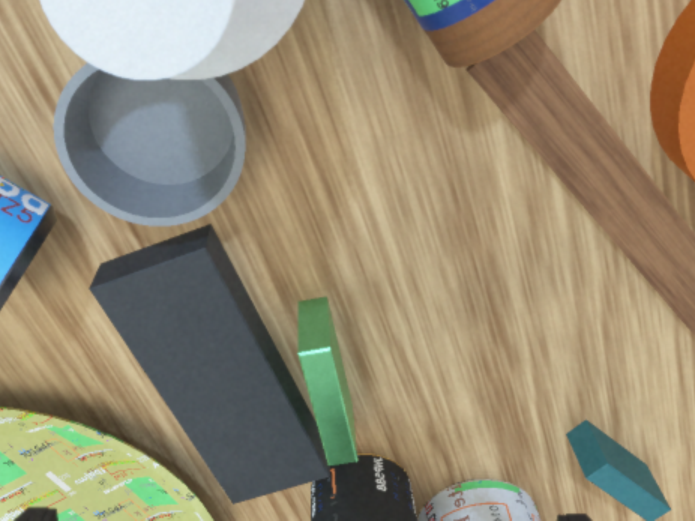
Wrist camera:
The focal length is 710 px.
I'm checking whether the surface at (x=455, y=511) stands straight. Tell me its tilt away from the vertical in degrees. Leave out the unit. 0
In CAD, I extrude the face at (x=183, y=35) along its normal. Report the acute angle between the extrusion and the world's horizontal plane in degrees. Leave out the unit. 90
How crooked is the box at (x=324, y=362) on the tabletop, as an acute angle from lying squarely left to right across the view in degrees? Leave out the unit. 80
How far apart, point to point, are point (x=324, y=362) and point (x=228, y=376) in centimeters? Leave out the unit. 5
